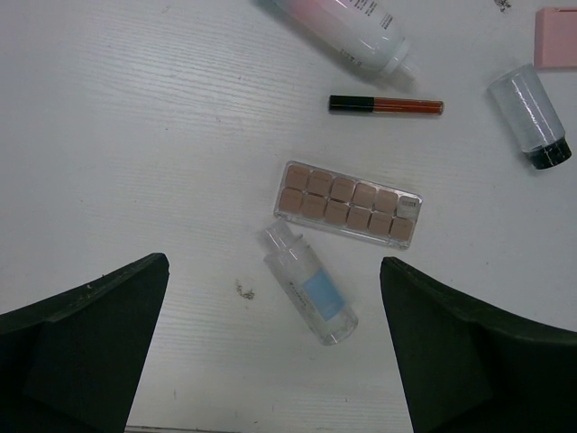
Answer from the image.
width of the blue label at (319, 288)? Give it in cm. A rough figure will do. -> The blue label at (319, 288): about 2 centimetres.
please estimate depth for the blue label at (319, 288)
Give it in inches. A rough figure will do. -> That's 11 inches.
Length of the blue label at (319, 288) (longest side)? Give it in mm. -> About 36 millimetres, I think.
